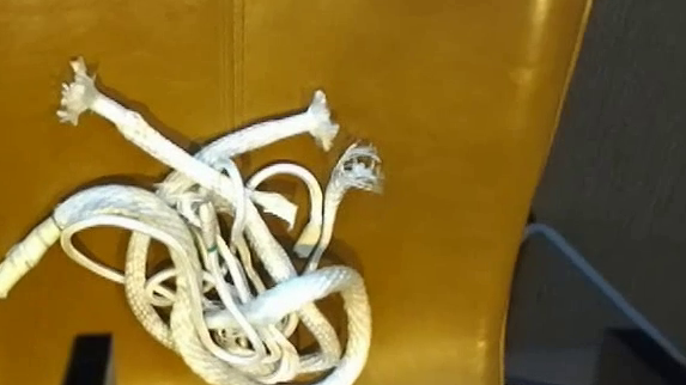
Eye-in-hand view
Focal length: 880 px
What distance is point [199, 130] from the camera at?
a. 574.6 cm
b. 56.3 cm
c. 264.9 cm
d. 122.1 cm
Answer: b.
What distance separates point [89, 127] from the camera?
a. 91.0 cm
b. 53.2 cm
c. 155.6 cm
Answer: b.
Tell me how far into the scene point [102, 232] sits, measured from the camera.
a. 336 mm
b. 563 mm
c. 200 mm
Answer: b.
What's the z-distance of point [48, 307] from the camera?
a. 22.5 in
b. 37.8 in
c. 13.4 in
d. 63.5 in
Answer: a.
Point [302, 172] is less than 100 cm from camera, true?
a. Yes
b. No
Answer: a.
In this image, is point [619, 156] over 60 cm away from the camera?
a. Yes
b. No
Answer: a.
